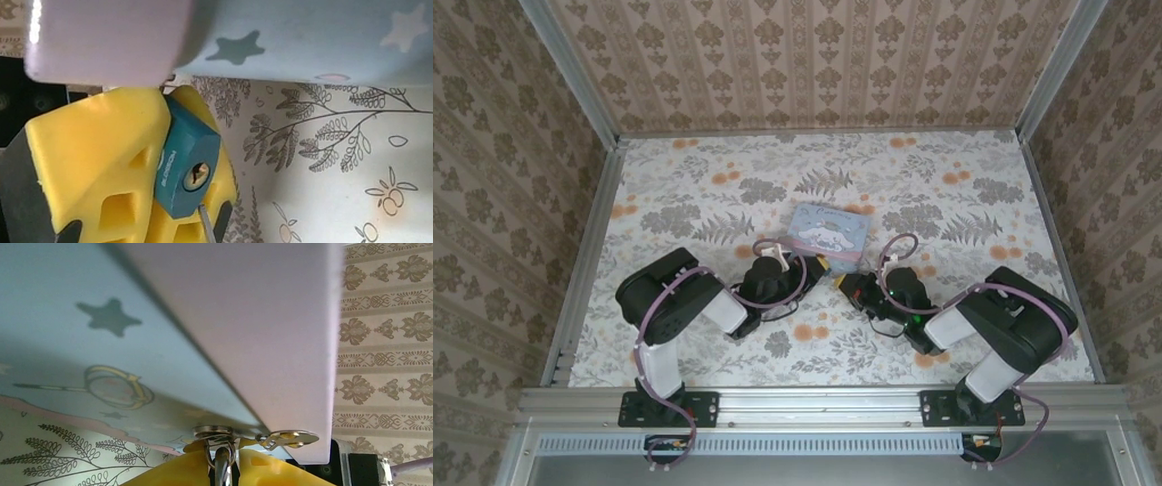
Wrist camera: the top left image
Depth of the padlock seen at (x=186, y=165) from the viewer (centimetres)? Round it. 11 cm.
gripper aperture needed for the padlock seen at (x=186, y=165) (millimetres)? 14 mm.
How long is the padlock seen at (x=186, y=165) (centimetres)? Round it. 3 cm.
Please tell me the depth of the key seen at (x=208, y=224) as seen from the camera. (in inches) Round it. 5 in.
